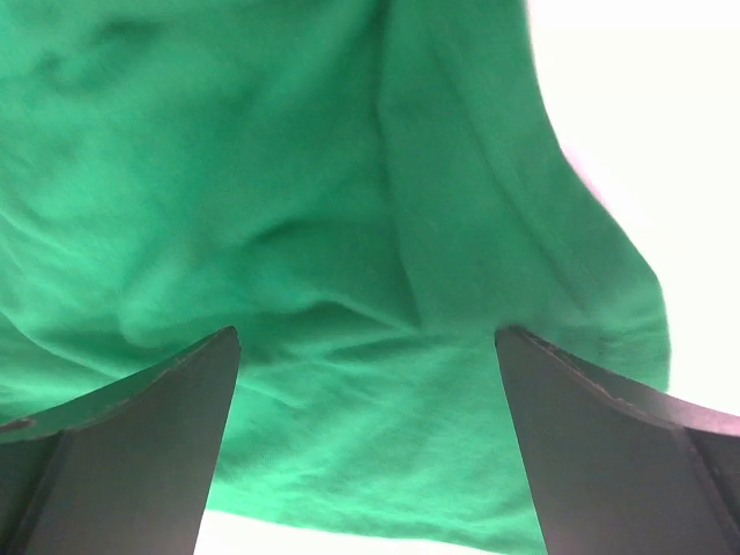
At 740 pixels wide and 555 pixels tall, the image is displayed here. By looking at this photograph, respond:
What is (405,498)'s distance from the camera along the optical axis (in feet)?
0.66

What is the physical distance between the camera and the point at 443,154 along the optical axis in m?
0.13

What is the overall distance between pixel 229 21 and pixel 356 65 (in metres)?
0.04

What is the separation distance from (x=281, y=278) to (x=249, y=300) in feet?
0.06

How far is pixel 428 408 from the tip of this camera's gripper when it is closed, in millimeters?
45

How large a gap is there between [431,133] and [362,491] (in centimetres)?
16.0

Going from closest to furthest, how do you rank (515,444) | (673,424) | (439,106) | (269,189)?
(673,424)
(439,106)
(269,189)
(515,444)

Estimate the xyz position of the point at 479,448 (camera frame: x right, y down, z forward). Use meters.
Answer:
(0.042, 0.065, 0.177)

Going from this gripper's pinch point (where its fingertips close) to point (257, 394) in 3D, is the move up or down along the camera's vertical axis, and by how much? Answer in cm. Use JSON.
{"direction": "down", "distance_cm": 2.9}

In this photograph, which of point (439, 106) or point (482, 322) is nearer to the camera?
point (439, 106)

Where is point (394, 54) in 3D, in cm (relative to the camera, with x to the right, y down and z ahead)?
(0.6, -6.0, 11.7)

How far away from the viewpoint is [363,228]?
5.65 inches

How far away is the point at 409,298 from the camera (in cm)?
15.2

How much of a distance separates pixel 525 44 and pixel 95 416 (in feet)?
0.40

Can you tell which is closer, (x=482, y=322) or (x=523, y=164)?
(x=523, y=164)

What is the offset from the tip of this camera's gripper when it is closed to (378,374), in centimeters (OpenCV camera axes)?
(0.4, 1.6, 2.1)

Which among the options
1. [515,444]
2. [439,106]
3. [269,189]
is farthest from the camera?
[515,444]

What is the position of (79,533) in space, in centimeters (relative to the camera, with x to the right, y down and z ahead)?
(-4.6, 3.9, 7.0)

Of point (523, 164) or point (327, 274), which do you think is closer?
point (523, 164)

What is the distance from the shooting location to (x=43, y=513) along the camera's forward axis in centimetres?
6.2

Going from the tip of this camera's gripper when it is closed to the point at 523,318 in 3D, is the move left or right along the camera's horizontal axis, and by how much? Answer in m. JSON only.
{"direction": "right", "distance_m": 0.051}

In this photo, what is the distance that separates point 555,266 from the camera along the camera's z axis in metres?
0.14

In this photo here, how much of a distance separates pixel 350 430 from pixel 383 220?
0.309 ft

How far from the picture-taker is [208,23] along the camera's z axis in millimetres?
121

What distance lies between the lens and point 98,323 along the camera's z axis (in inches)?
7.51

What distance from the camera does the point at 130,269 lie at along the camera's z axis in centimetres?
17.3

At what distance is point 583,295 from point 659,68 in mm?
63
